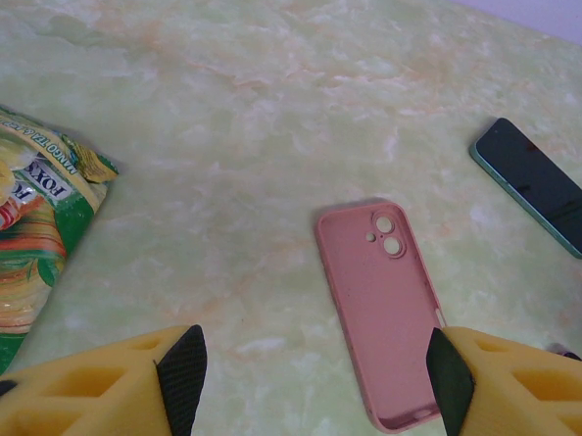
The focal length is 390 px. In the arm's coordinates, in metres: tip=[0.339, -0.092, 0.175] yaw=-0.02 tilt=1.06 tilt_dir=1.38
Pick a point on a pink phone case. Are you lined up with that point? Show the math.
Pink phone case: at (382, 289)
Spot straight below the gripper: (237, 376)
Error right in the picture ≈ 0.097 m
Error up in the picture ≈ 0.063 m
Picture right, in the arm's axes = (cos(yaw), sin(yaw)) = (cos(-0.02), sin(-0.02)) = (1.000, -0.020)
Picture up, in the arm's axes = (-sin(yaw), cos(yaw)) = (0.020, 1.000)
Move = error right × picture right + error up × picture up = 0.097 × (1.000, -0.020) + 0.063 × (0.020, 1.000) = (0.098, 0.061) m
Target = tip + move = (0.339, -0.092) + (0.098, 0.061) = (0.437, -0.031) m
Length of the move = √(0.098² + 0.061²) = 0.115 m
Lined up (within 0.02 m)? 0.115 ≥ 0.02, so no
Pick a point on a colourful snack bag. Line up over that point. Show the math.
Colourful snack bag: at (55, 180)
Spot straight below the gripper: (237, 376)
Error right in the picture ≈ -0.121 m
Error up in the picture ≈ 0.097 m
Picture right, in the arm's axes = (cos(yaw), sin(yaw)) = (cos(-0.02), sin(-0.02)) = (1.000, -0.020)
Picture up, in the arm's axes = (-sin(yaw), cos(yaw)) = (0.020, 1.000)
Move = error right × picture right + error up × picture up = -0.121 × (1.000, -0.020) + 0.097 × (0.020, 1.000) = (-0.119, 0.099) m
Target = tip + move = (0.339, -0.092) + (-0.119, 0.099) = (0.220, 0.007) m
Length of the move = √((-0.119)² + 0.099²) = 0.155 m
Lined up before the move (within 0.02 m)? 0.155 ≥ 0.02, so no
